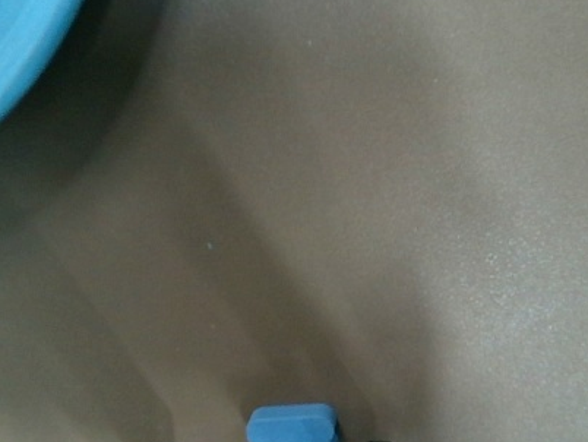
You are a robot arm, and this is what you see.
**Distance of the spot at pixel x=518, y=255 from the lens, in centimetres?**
Somewhere near 14.2 centimetres.

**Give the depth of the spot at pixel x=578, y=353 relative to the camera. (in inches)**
Close to 5.6 inches.

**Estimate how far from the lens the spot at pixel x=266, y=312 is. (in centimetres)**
It's 15.1 centimetres away.

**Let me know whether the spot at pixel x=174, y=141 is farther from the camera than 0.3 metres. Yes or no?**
No.

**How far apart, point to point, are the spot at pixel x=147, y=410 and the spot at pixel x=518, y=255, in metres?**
~0.110 metres

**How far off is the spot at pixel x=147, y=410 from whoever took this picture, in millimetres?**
The spot at pixel x=147, y=410 sits about 159 millimetres away.

